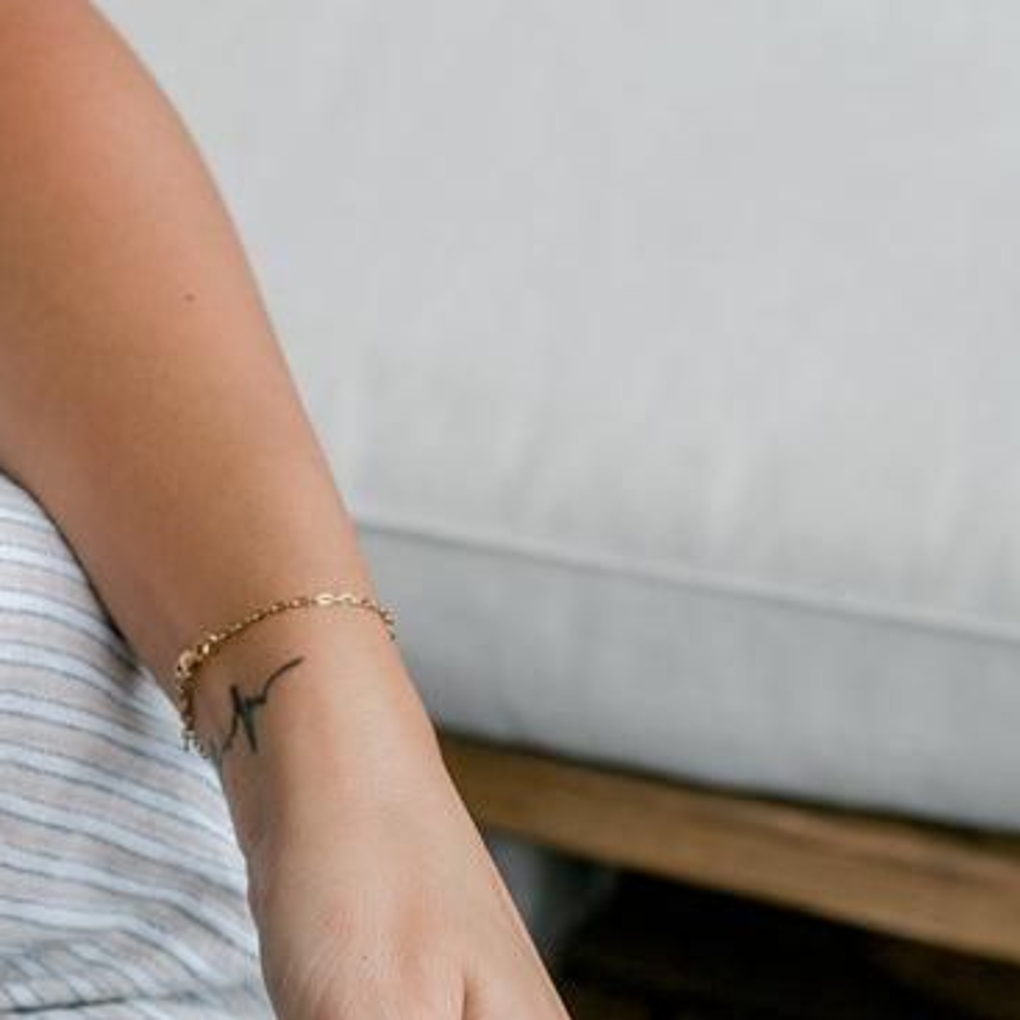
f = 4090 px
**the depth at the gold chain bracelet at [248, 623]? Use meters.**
It's about 0.926 meters away.

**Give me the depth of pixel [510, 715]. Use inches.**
Around 49.5 inches.

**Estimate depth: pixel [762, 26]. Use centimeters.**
Its depth is about 128.7 centimeters.

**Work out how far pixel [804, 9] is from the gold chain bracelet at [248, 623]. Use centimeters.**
Just about 45.7 centimeters.

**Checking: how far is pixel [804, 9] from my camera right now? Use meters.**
Maybe 1.288 meters.

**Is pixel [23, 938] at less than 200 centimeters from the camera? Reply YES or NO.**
YES.

